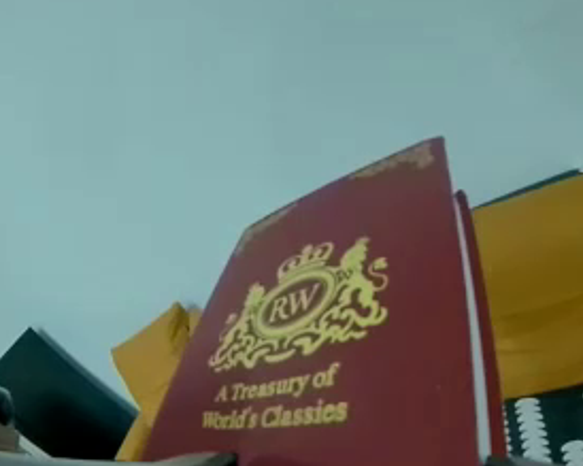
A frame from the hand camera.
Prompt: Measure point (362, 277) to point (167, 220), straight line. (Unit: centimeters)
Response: 77.4 cm

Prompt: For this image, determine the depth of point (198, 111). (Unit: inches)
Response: 26.1 in

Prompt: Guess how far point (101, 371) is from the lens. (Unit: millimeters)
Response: 1348 mm

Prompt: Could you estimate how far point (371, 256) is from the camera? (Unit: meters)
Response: 0.118 m

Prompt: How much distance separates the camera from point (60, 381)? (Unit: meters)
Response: 1.313 m

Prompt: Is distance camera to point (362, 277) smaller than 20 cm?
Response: yes

